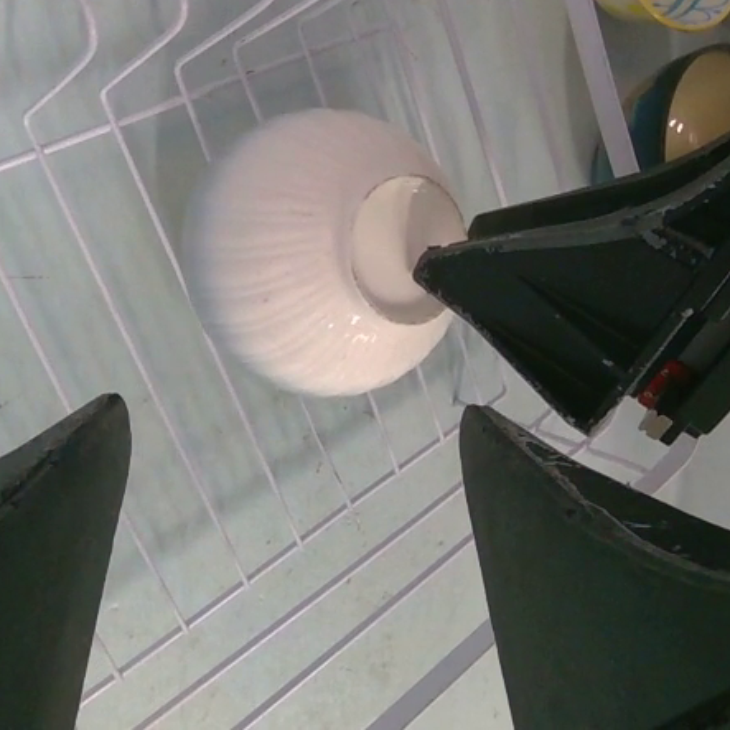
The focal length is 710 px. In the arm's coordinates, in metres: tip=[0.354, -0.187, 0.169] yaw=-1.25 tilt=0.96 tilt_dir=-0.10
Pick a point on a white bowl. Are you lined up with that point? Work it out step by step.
White bowl: at (322, 210)
Spot straight below the gripper: (98, 371)
Gap right in the image: about 0.055 m
Gap up in the image: about 0.059 m
Image right, in the arm's axes = (cos(yaw), sin(yaw)) = (cos(-1.25), sin(-1.25)) = (0.315, -0.949)
Image up, in the arm's axes = (-sin(yaw), cos(yaw)) = (0.949, 0.315)
Move = gap right * image right + gap up * image up = 0.055 * (0.315, -0.949) + 0.059 * (0.949, 0.315) = (0.073, -0.034) m
Target = tip + move = (0.354, -0.187) + (0.073, -0.034) = (0.427, -0.221) m
Distance to move = sqrt(0.073^2 + (-0.034)^2) = 0.081 m
Lined up (within 0.02 m)? 0.081 >= 0.02, so no
